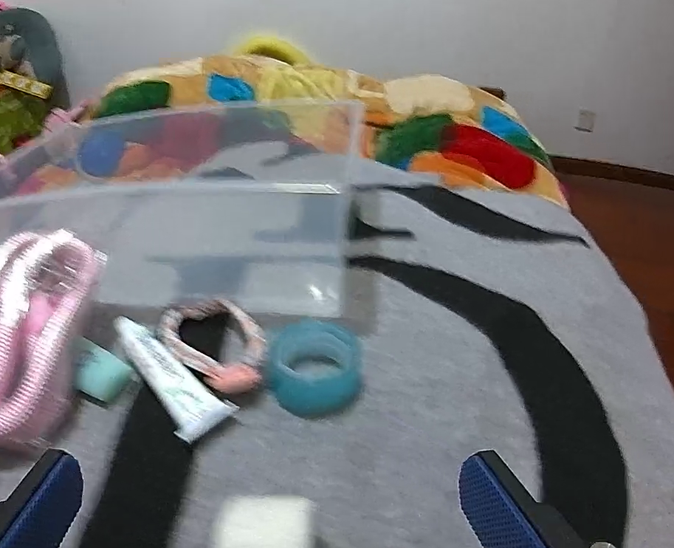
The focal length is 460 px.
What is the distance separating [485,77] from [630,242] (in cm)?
83.1

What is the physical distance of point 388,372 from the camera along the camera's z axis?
0.644ft

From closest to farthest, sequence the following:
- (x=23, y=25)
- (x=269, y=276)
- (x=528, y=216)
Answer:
(x=269, y=276) < (x=528, y=216) < (x=23, y=25)

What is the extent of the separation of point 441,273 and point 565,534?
19.4 cm

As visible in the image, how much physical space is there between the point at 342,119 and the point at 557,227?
17.3cm

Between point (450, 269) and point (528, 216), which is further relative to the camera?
point (528, 216)

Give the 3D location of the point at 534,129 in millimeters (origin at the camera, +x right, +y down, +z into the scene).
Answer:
(858, -629, 1763)

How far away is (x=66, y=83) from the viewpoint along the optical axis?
1635mm

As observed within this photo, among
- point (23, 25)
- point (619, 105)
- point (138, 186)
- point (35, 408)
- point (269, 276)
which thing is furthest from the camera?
point (619, 105)

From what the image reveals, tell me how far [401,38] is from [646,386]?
1694 mm

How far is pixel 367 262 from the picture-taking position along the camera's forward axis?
26.9 cm

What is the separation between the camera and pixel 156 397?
0.18 meters

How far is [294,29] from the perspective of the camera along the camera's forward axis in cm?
157.3

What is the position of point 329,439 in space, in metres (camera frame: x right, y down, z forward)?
(-0.002, 0.063, 0.167)

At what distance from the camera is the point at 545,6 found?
4.680 feet

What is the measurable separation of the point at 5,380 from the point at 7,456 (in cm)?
3.5

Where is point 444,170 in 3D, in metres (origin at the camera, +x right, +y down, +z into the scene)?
(0.152, -0.146, 0.622)

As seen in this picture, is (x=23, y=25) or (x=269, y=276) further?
(x=23, y=25)

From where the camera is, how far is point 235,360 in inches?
8.02

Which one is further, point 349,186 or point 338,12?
point 338,12

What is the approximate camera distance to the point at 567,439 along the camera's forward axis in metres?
0.16

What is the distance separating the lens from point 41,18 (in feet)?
4.53

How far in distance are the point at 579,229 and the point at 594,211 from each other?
1.53m
